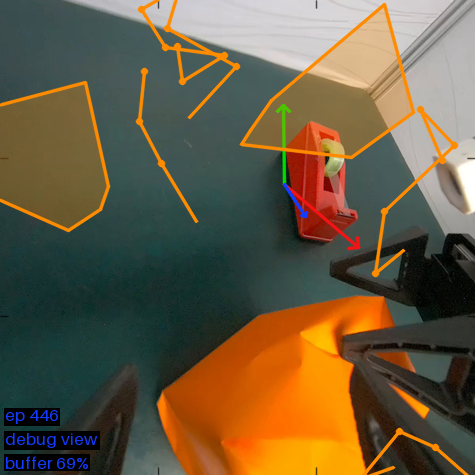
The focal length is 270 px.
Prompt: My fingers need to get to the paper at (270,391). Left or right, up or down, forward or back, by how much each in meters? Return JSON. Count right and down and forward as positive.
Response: {"right_m": 0.017, "down_m": 0.046, "forward_m": 0.028}

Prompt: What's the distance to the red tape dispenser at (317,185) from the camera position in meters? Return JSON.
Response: {"result_m": 0.358}

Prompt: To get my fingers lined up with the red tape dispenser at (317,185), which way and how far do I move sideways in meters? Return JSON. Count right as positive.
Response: {"right_m": 0.108}

